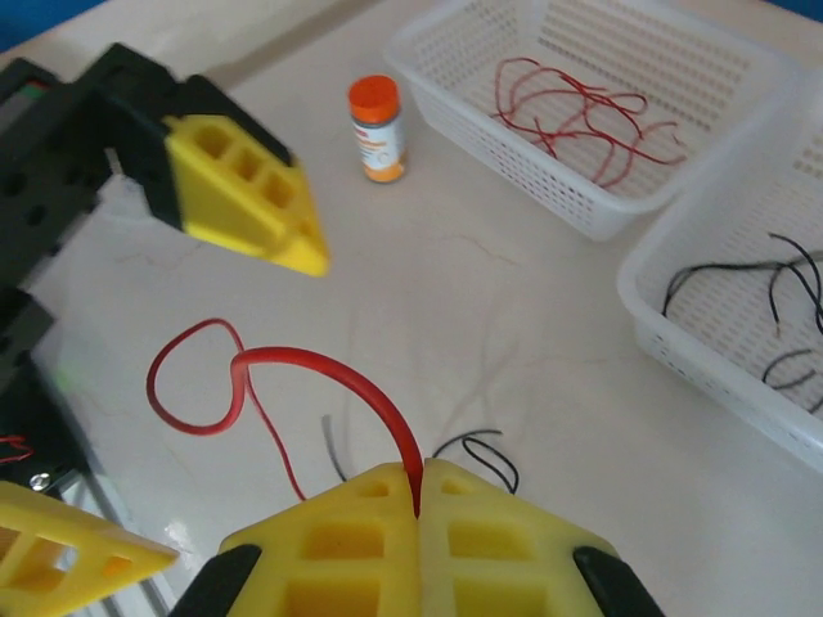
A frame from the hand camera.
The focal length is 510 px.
[INFO] the orange-capped supplement bottle range from camera (mm): 500
[INFO] the orange-capped supplement bottle measured width (mm): 47
[INFO] the orange-capped supplement bottle long side (mm): 113
[INFO] the basket at column 707, row 80–the orange-capped supplement bottle at column 376, row 93 distance (mm): 353
